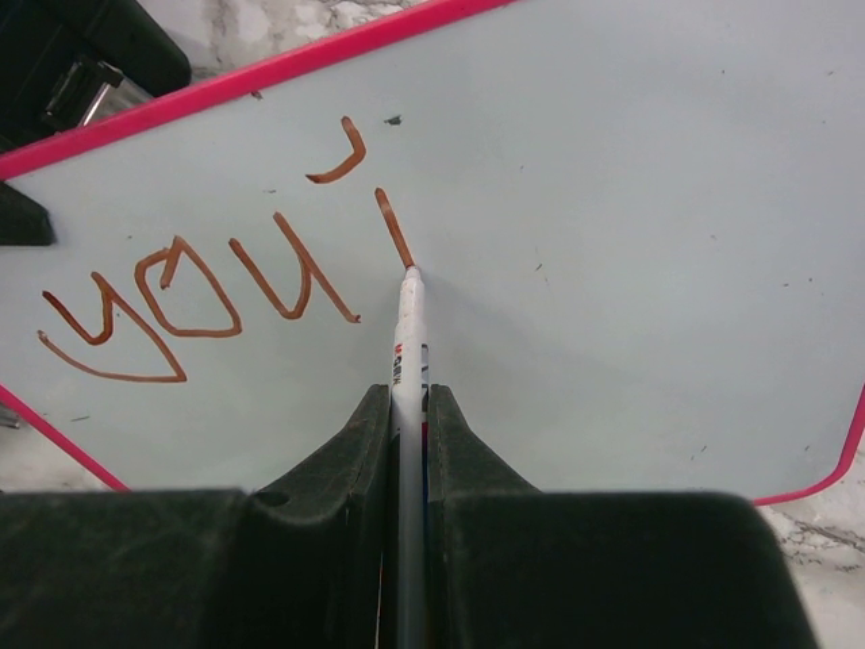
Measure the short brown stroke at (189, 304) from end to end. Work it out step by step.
Actual span ≈ 3.6 cm
Endpoints: (155, 253), (211, 337)
Apparent span = √((211 − 155)² + (337 − 253)²) = 101 px
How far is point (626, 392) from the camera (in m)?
0.217
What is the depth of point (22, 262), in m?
0.169
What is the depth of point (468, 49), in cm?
13.5
